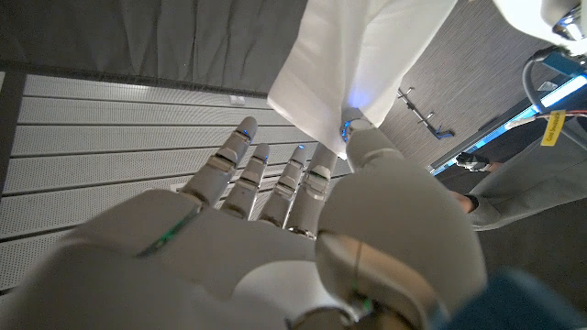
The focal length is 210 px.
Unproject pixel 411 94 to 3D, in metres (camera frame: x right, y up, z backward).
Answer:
(1.100, 0.688, -1.972)

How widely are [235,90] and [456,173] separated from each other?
1.940 m

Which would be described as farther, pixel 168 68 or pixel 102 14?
pixel 168 68

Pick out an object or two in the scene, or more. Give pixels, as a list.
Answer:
- tissue (361, 55)

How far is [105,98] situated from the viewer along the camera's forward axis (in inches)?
52.91

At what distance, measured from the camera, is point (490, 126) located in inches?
60.36

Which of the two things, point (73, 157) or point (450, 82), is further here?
point (450, 82)

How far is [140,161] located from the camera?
4.032 feet

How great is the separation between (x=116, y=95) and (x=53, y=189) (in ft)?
2.234

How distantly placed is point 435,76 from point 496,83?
427mm

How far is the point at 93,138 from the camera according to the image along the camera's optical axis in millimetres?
1183

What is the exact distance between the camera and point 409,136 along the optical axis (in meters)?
2.039

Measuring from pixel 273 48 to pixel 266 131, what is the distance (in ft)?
3.663

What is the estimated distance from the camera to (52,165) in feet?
3.410

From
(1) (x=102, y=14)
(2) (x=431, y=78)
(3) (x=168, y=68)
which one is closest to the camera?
(1) (x=102, y=14)

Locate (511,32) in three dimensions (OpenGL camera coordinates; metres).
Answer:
(1.450, 0.874, -1.391)

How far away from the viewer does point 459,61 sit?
1644 mm

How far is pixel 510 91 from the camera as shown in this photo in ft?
4.708
